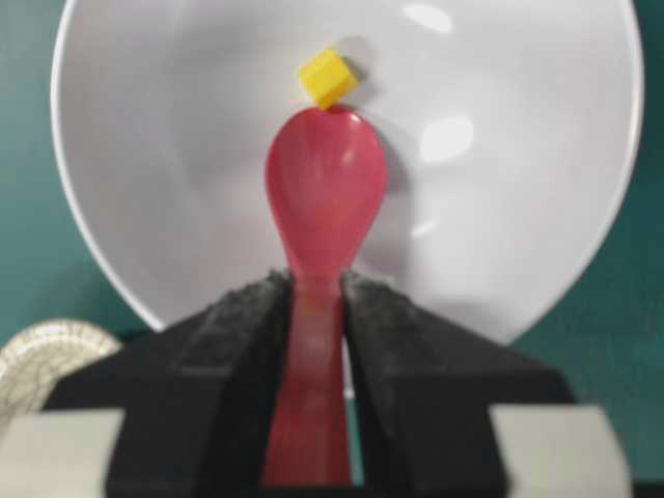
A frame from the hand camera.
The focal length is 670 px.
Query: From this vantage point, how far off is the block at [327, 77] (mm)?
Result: 213 millimeters
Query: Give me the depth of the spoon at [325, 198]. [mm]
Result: 196 millimeters
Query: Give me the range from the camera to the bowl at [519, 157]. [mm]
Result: 205 millimeters
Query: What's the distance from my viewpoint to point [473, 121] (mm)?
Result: 219 millimeters
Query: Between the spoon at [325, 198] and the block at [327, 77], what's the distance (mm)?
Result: 43 millimeters
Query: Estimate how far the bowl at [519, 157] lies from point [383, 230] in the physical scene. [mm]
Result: 50 millimeters
